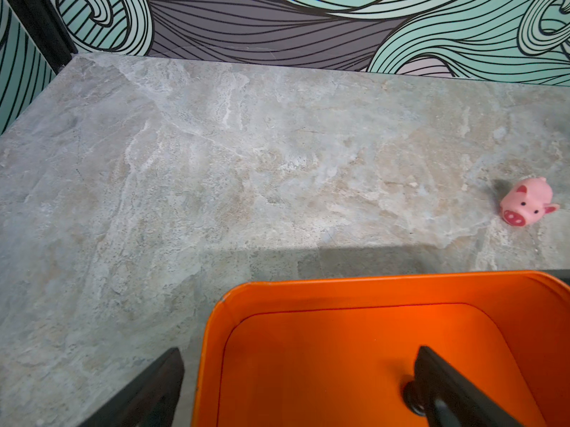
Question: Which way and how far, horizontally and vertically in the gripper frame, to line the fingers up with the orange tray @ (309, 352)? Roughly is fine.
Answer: Shift 7 millimetres to the right and 43 millimetres down.

